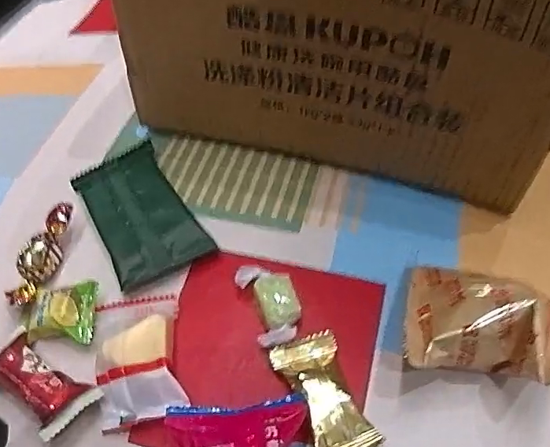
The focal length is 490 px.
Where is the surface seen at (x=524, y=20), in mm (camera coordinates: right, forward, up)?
(96, 165, 87)

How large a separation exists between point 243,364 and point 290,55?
0.481 ft

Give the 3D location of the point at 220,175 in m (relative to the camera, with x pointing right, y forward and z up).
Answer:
(-0.031, 0.281, 0.029)

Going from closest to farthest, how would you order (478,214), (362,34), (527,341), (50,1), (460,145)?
(527,341)
(362,34)
(460,145)
(478,214)
(50,1)

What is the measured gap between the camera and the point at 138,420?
19.0 centimetres

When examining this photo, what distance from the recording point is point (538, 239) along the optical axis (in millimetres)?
251

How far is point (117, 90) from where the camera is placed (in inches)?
13.52

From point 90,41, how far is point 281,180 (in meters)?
0.254

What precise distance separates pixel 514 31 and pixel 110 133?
0.818 feet

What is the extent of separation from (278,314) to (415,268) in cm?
6.8

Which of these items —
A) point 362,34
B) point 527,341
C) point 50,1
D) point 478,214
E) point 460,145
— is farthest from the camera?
point 50,1

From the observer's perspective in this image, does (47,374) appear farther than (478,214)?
No

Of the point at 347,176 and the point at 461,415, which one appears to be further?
the point at 347,176

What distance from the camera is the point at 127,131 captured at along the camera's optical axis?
0.312 m

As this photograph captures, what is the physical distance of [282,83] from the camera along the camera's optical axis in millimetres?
240

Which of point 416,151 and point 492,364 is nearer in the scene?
point 492,364

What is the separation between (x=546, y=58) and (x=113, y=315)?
228mm

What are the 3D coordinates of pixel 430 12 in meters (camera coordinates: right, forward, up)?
(0.061, 0.180, 0.090)

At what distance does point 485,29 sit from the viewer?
17.6 centimetres

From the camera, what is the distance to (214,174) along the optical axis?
0.282 metres

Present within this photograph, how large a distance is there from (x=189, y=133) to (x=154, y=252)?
88mm

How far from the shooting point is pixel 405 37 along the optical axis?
0.195 meters

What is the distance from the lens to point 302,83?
0.772 ft
